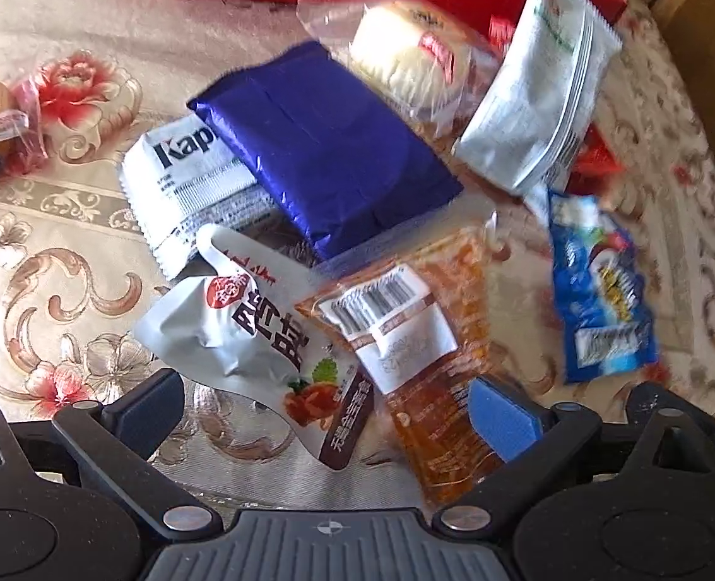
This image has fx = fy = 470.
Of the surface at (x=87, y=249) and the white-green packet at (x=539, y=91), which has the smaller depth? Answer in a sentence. The surface at (x=87, y=249) and the white-green packet at (x=539, y=91) differ in depth, and the closer of them is the surface at (x=87, y=249).
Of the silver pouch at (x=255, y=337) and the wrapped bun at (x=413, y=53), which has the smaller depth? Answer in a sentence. The silver pouch at (x=255, y=337) and the wrapped bun at (x=413, y=53) differ in depth, and the closer of them is the silver pouch.
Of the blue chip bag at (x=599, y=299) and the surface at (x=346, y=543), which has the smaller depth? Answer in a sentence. The blue chip bag at (x=599, y=299) and the surface at (x=346, y=543) differ in depth, and the closer of them is the surface at (x=346, y=543).
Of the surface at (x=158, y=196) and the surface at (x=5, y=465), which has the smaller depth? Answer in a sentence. The surface at (x=158, y=196) and the surface at (x=5, y=465) differ in depth, and the closer of them is the surface at (x=5, y=465).
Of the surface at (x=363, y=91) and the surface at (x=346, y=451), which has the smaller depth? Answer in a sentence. The surface at (x=363, y=91) and the surface at (x=346, y=451) differ in depth, and the closer of them is the surface at (x=346, y=451).
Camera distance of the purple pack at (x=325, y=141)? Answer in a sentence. Looking through the camera, the purple pack at (x=325, y=141) is about 178 millimeters away.
